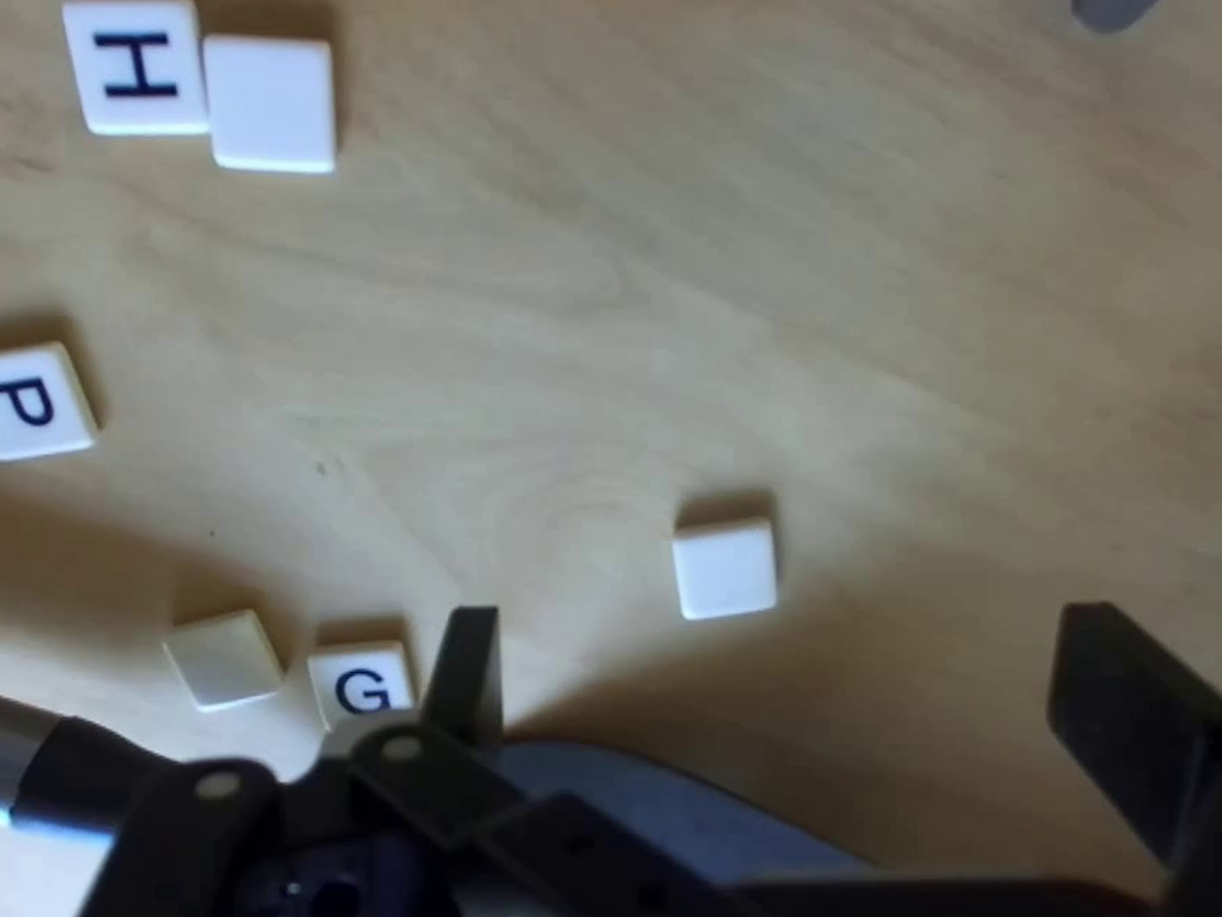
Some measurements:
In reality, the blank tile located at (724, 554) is 2cm wide.
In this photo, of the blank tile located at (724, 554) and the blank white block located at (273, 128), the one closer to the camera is the blank white block.
